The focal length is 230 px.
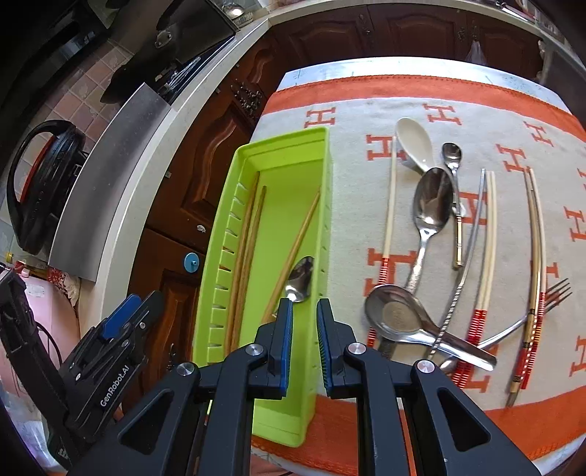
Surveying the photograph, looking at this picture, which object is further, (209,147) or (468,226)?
(209,147)

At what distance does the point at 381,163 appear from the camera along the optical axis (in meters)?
0.227

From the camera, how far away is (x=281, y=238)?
24.0 centimetres

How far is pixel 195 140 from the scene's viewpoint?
357mm

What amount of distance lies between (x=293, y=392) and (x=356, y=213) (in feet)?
0.617

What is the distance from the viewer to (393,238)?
0.199 meters

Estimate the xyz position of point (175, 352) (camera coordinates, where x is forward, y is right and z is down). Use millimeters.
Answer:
(337, -235, 185)

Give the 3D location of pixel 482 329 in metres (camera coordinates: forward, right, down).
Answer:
(0.139, 0.155, 0.067)

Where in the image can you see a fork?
(549, 293)

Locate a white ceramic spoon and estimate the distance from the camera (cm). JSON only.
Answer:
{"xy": [414, 143], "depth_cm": 20.1}

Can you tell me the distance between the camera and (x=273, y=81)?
581 mm

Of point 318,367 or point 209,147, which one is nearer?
point 318,367

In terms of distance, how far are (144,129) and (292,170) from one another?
29.3 cm

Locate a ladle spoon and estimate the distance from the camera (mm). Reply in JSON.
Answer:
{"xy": [396, 315], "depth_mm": 164}

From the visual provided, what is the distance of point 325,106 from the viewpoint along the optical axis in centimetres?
29.2

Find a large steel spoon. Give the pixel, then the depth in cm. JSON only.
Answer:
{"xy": [432, 201], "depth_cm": 17.6}

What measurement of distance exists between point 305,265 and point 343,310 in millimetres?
54

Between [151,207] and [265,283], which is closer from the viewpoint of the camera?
[265,283]

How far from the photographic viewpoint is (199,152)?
377 mm

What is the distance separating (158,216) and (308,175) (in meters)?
0.249

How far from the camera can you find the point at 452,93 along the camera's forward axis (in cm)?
22.0
